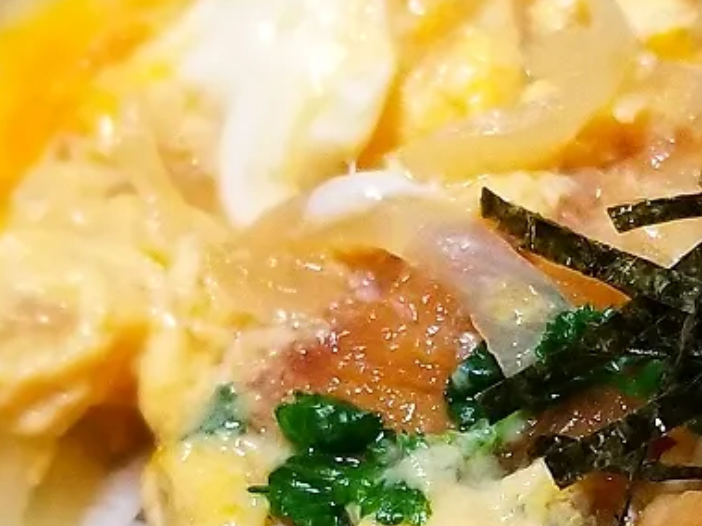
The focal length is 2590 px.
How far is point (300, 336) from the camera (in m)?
0.273
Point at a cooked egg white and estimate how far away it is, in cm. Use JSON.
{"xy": [286, 71], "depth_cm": 28.9}
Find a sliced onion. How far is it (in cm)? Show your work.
Pixel: (543, 102)
Opposite edges: (425, 178), (630, 28)
Size in the image = √((630 - 425)² + (178 - 28)²) = 254 px
Actual size ≈ 2.8 cm
Depth = focal length × actual size / size in the image = 2590 × 2.8 / 254 = 28.6 cm
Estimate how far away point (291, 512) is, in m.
0.262
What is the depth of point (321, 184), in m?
0.286
